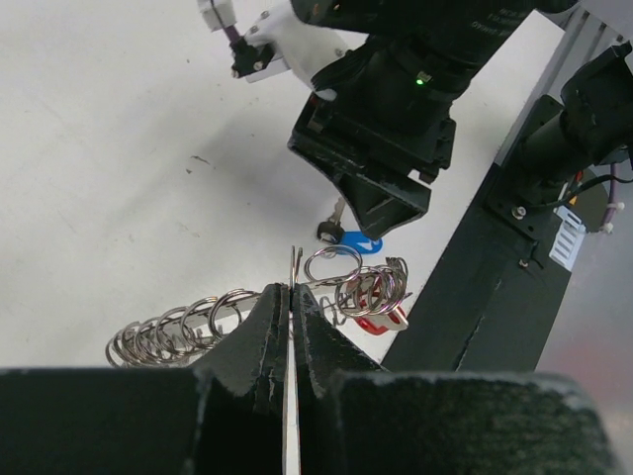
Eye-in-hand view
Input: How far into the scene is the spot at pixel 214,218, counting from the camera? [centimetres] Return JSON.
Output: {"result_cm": 36.7}
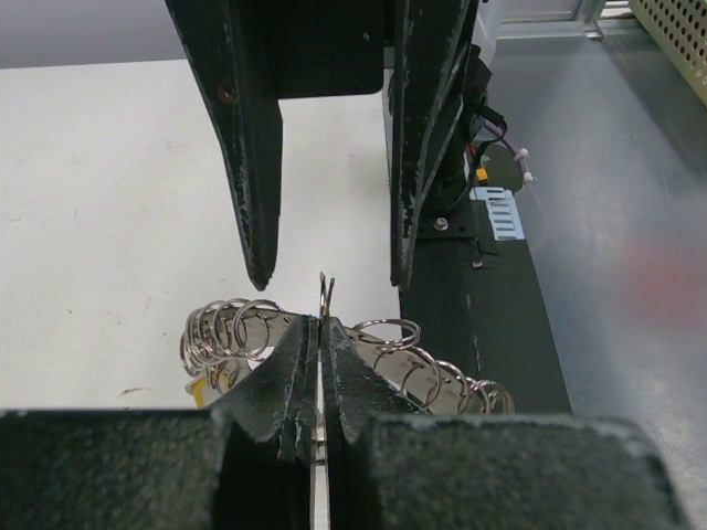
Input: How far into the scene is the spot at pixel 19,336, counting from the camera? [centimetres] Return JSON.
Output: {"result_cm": 40.8}
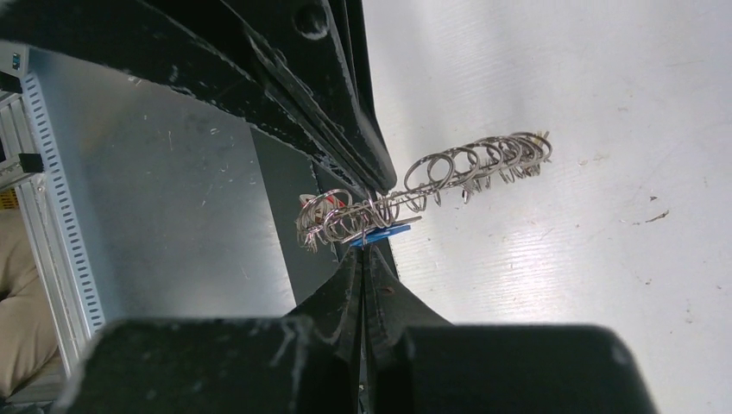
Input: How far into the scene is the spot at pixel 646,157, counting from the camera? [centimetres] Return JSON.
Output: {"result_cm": 30.8}
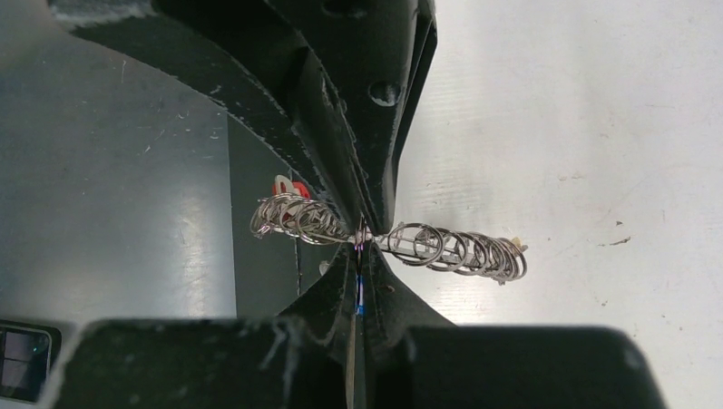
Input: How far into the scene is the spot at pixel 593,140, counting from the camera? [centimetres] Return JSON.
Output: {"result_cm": 34.6}
